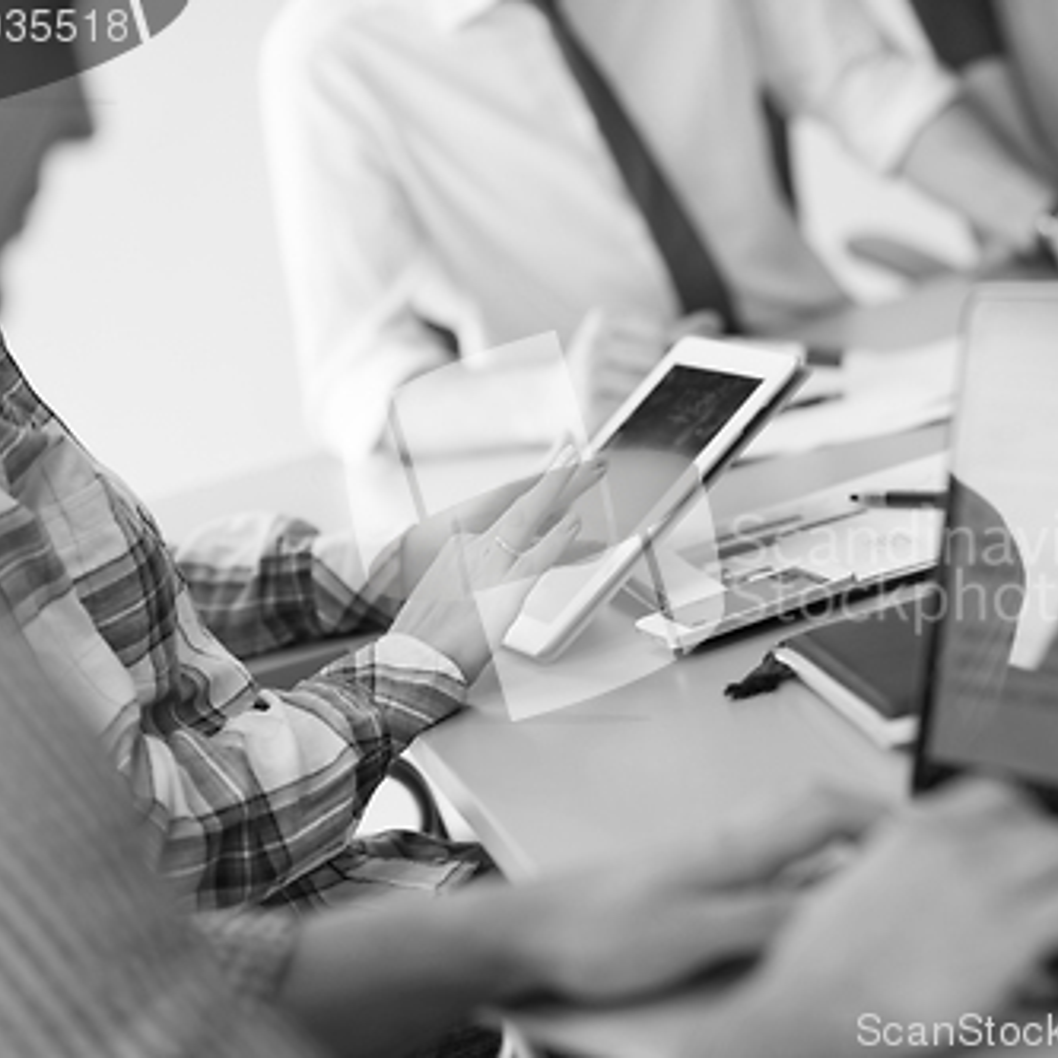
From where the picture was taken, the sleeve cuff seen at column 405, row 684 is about 1.29 m away.
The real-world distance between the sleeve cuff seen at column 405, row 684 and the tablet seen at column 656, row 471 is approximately 0.20 m.
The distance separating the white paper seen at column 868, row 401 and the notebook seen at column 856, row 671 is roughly 0.59 m.
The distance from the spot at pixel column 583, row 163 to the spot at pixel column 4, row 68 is 1.05 m.
